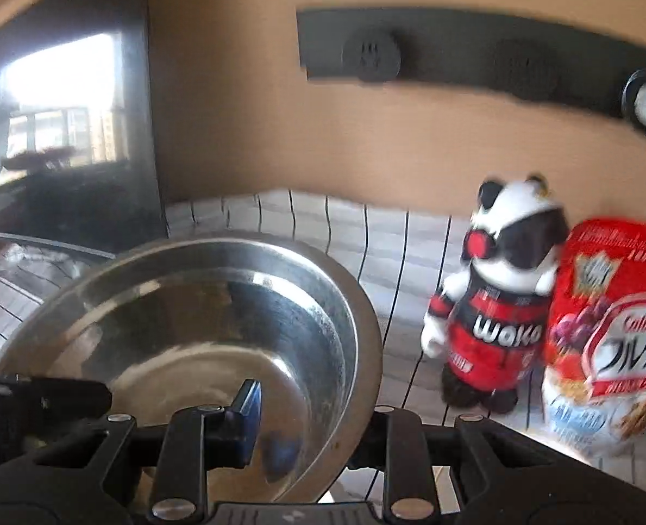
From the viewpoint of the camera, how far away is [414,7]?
0.323m

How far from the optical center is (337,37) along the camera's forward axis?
367mm

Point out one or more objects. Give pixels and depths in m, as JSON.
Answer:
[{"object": "glossy panda figurine", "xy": [500, 298], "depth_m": 0.319}, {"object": "crinkled red cereal bag", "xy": [630, 336], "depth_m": 0.281}]

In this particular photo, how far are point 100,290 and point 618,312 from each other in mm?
373

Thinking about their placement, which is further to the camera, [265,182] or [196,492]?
[265,182]

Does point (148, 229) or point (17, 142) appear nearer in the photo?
point (148, 229)

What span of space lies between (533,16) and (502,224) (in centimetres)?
20.1

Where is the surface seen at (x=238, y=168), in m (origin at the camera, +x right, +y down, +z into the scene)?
(-0.107, -0.123, 0.508)

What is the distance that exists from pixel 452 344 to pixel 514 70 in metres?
0.263

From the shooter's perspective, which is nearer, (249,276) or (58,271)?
(249,276)

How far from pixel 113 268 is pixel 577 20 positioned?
41.4 cm

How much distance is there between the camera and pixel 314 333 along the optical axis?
154mm

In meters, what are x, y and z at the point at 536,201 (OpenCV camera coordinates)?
(0.165, -0.049, 0.282)

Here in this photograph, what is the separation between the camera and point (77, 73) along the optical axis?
40.5 cm

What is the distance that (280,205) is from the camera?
0.501 m

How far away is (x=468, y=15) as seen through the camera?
30.6 centimetres

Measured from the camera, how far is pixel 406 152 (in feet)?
1.370

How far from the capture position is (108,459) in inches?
2.46
